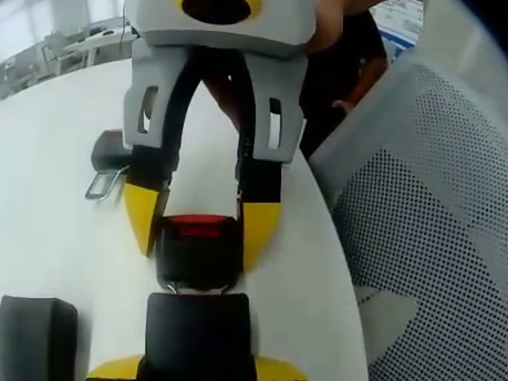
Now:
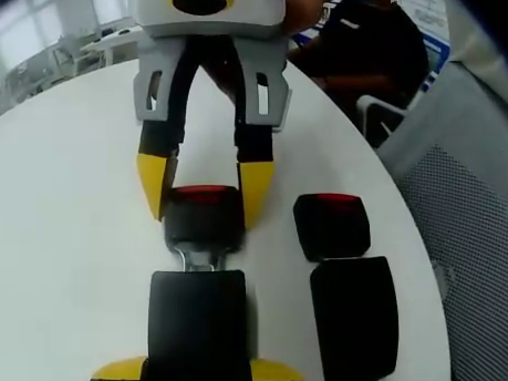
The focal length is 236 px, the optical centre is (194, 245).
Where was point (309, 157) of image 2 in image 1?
[206, 167]
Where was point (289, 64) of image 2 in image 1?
hidden
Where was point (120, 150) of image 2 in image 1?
[37, 165]
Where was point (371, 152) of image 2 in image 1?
[296, 158]
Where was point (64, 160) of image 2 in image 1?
out of view
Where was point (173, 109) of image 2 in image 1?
moved
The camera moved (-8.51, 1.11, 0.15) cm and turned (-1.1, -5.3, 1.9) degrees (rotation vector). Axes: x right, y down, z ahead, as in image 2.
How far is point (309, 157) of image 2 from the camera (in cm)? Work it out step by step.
Match in image 1: (206, 167)
Lens distortion: too large to triangulate
Estimated depth: about 19.9 cm
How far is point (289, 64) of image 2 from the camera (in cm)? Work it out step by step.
Match in image 1: hidden, so can't triangulate
Estimated depth: about 36.4 cm
